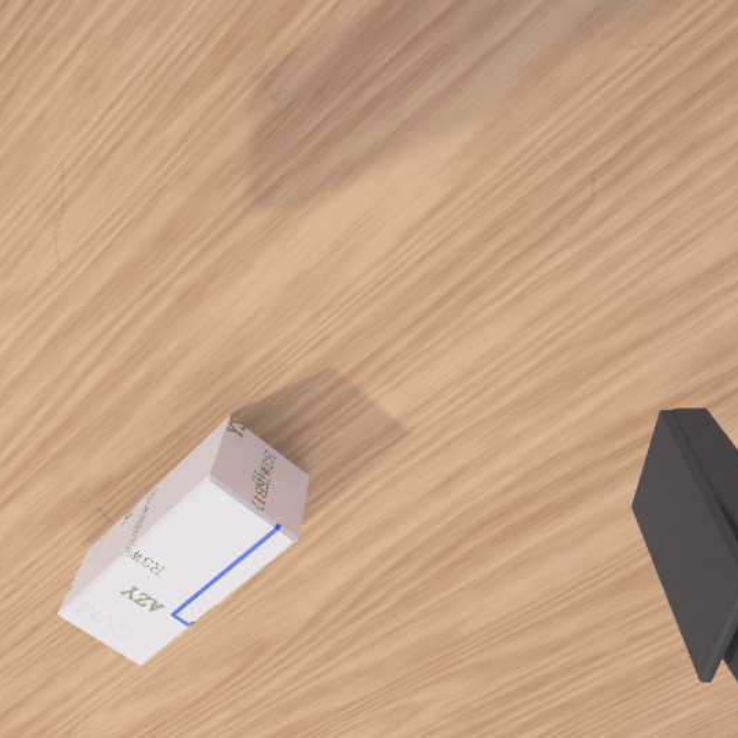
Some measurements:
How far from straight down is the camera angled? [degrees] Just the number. 30
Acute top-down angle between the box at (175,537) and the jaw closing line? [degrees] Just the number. 47
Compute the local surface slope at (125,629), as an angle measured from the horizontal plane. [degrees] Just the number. 0
